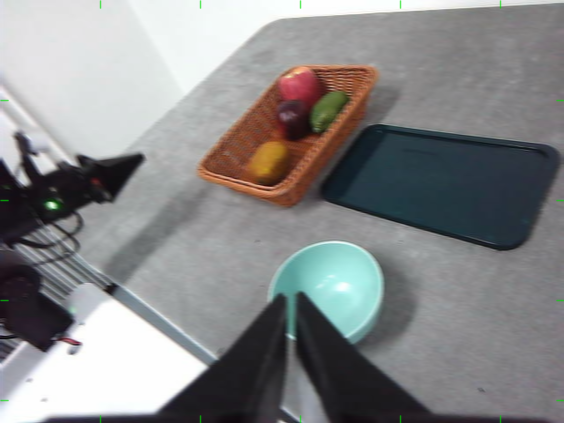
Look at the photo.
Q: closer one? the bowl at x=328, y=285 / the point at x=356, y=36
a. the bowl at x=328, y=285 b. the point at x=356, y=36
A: a
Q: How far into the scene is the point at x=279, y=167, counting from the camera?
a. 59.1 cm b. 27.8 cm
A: a
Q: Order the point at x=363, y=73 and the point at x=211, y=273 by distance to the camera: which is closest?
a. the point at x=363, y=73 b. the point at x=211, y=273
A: b
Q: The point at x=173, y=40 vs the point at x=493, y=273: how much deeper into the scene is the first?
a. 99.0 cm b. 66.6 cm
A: a
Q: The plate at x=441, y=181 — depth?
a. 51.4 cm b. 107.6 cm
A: a
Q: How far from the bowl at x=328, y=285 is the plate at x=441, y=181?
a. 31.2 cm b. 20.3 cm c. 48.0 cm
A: b
